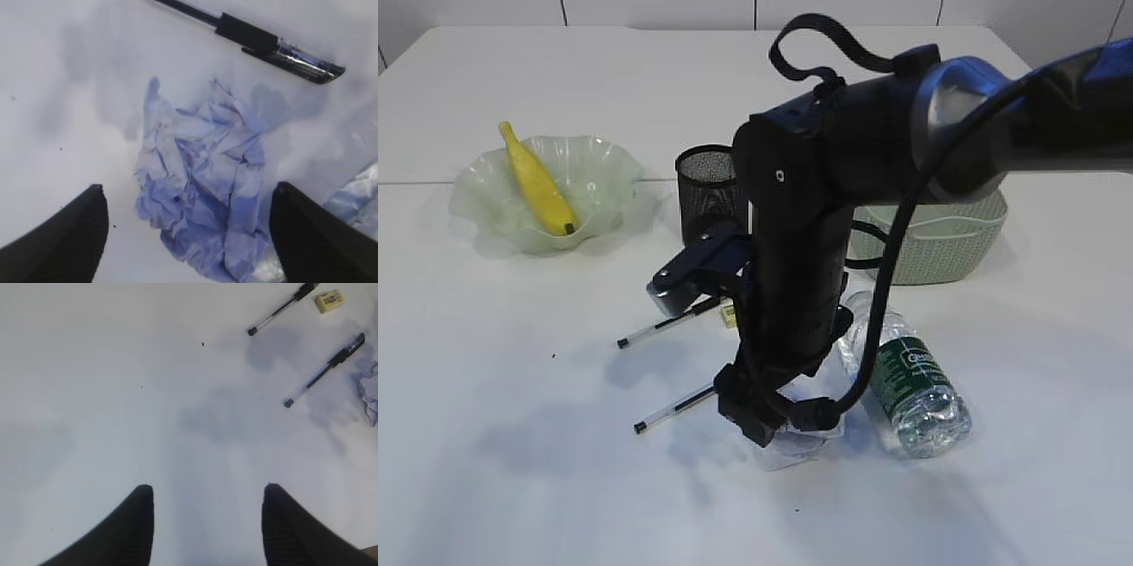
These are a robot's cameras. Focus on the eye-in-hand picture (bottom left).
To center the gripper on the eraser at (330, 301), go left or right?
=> right
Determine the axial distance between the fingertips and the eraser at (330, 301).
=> 33.6 centimeters
